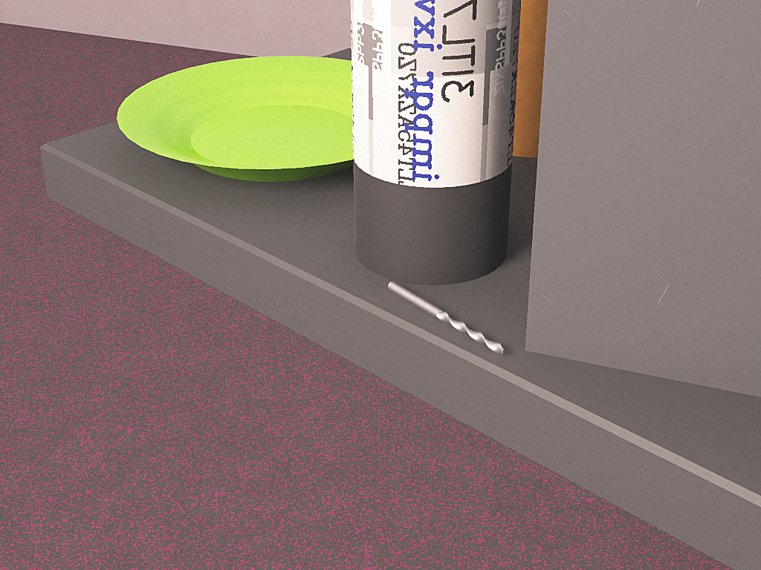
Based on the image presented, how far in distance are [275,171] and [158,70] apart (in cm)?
312.5

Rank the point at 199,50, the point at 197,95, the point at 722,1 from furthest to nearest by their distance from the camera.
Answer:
the point at 199,50, the point at 197,95, the point at 722,1

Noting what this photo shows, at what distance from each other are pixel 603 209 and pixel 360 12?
111 mm

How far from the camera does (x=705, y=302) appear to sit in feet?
1.211

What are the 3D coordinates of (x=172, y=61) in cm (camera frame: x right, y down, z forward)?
(-63.0, -67.9, 359.5)

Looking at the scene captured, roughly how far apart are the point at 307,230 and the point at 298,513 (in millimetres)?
1337

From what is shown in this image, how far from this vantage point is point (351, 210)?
0.498m

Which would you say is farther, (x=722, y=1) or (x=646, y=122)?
(x=646, y=122)

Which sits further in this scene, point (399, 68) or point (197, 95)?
point (197, 95)

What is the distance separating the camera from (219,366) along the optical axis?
2.117 m

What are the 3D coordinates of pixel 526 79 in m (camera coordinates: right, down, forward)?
(0.065, -0.092, 0.529)

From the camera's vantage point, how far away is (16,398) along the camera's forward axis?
2.032 metres

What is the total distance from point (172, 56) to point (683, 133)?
3434mm

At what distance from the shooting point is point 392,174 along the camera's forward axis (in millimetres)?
424

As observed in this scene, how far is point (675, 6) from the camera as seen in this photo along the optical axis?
33.1 cm

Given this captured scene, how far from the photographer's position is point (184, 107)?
577mm

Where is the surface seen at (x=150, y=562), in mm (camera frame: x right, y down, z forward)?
(-325, 393, 1674)

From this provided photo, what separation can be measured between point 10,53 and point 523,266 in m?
3.504

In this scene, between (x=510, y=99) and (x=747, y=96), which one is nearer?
(x=747, y=96)

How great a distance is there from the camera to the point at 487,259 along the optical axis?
445mm

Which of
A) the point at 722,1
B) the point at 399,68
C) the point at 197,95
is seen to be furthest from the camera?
the point at 197,95

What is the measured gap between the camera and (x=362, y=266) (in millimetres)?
455

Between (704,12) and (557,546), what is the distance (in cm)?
145.3
